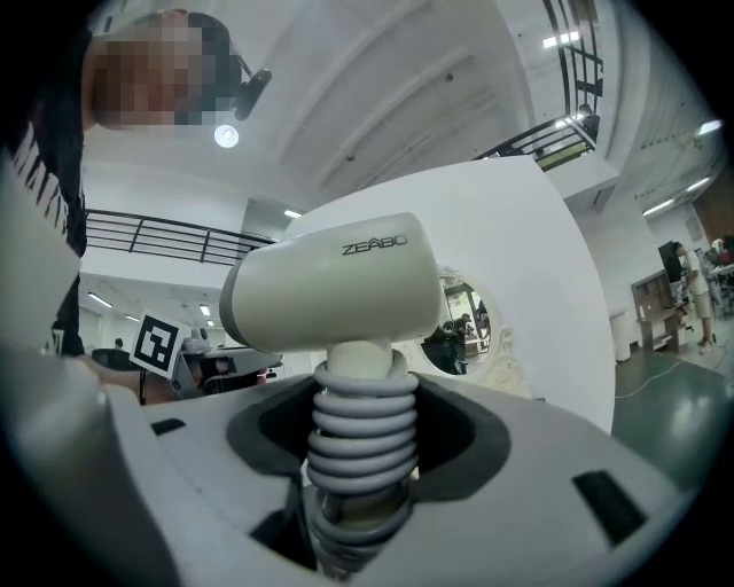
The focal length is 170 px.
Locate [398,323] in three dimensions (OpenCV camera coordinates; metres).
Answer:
(0.016, 0.016, 0.083)

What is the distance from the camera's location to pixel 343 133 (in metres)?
3.432

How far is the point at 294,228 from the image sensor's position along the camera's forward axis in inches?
114.25

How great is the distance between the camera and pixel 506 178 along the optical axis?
2.365 feet

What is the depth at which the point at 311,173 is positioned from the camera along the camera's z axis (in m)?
4.432

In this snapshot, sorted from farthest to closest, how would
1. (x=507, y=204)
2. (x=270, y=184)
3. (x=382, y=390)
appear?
(x=270, y=184)
(x=507, y=204)
(x=382, y=390)

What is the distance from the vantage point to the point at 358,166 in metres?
4.410

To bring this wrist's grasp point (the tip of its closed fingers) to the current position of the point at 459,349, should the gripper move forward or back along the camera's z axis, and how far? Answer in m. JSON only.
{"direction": "forward", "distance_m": 0.763}

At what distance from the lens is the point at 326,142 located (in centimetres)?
362.0

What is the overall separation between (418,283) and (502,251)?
3.137 feet

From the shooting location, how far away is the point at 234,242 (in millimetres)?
3142

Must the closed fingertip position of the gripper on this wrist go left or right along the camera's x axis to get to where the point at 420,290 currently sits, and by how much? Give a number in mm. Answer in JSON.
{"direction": "right", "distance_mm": 32}

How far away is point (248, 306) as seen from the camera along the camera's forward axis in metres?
0.087

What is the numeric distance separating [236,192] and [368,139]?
3625mm

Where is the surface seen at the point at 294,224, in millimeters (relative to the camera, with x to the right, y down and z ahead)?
(-1349, -1243, 2963)

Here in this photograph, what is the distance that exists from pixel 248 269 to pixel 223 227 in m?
4.581

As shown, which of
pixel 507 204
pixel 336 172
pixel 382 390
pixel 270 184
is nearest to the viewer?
pixel 382 390

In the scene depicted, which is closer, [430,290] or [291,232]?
[430,290]

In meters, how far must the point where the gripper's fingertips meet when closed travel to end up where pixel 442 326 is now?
0.975

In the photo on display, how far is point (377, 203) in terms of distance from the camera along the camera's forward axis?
1.427m

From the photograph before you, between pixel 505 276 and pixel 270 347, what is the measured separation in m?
0.975

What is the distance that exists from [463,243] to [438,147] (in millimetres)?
4909

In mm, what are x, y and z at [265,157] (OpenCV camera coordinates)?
(-2802, -3695, 3677)

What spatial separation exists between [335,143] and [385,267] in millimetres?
5320

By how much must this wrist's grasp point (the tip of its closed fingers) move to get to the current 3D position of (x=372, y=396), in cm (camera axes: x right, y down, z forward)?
(1.0, -0.3, -3.1)

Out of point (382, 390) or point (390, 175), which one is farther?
point (390, 175)

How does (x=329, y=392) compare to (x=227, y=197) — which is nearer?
(x=329, y=392)
